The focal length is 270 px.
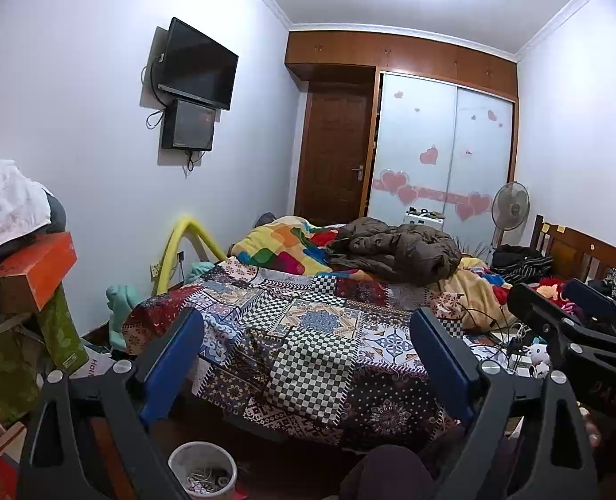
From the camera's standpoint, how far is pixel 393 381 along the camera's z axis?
0.604 m

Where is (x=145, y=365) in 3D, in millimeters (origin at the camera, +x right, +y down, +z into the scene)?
(-65, 47, 88)

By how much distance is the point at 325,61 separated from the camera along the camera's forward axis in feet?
7.743

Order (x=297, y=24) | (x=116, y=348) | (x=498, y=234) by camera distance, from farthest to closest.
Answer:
1. (x=297, y=24)
2. (x=498, y=234)
3. (x=116, y=348)

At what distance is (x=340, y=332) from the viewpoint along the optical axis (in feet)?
2.516

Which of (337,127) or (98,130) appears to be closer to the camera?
(98,130)

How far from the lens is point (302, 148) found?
3.312 meters

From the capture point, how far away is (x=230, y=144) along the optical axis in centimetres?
196.9

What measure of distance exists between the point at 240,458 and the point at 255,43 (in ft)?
9.001

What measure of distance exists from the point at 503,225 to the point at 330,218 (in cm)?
210.3

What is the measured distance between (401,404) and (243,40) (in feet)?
8.064

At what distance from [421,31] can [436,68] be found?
458 mm

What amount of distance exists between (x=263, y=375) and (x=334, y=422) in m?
0.218

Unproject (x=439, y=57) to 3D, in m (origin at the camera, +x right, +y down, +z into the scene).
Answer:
(1.359, -1.945, 2.025)

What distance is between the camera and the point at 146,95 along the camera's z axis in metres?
1.061

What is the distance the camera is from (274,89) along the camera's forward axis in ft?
7.985

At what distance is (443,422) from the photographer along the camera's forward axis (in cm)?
51.8

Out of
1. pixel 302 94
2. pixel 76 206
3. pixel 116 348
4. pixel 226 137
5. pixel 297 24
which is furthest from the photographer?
pixel 302 94

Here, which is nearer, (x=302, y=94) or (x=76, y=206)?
(x=76, y=206)

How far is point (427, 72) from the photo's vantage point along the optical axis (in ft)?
6.944

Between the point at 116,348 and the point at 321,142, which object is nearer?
the point at 116,348

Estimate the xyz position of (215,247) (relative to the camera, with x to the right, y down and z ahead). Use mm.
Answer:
(-678, -16, 1921)

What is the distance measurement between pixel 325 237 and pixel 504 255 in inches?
48.16
